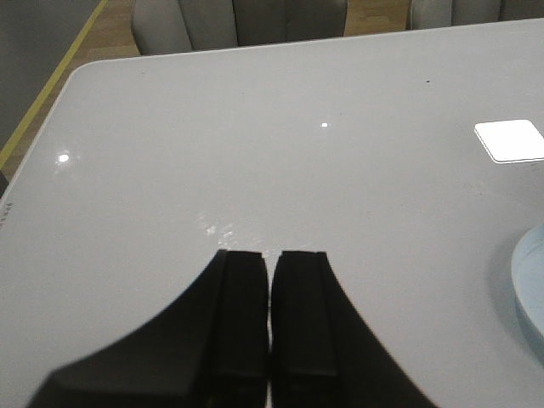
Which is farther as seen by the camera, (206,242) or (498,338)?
(206,242)

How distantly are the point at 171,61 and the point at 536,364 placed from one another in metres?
0.713

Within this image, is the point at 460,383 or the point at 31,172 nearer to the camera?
the point at 460,383

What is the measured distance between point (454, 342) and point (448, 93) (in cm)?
40.5

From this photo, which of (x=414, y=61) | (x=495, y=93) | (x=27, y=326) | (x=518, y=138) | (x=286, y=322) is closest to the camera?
(x=286, y=322)

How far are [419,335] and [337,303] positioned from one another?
0.334m

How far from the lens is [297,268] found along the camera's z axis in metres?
0.107

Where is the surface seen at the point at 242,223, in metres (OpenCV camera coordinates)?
(-0.036, 0.046, 0.493)

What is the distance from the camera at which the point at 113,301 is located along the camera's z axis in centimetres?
43.4

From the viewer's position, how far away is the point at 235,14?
1032mm

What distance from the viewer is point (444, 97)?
2.094ft

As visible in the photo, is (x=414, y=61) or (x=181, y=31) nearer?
(x=414, y=61)

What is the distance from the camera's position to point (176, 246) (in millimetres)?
477

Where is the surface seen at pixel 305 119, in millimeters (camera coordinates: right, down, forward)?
(50, -99, 629)

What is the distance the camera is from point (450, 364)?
0.363 meters

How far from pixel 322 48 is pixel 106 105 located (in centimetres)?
39.7

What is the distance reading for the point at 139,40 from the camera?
0.914m

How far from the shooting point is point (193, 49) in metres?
1.025

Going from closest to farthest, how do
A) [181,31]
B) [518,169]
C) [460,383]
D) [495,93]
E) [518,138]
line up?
[460,383] < [518,169] < [518,138] < [495,93] < [181,31]

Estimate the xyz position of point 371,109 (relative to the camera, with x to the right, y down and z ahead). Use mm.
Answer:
(149, -115, 633)

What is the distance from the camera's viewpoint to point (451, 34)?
0.772 meters

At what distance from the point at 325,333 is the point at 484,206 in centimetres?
46.4

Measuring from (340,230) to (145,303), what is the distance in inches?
8.77
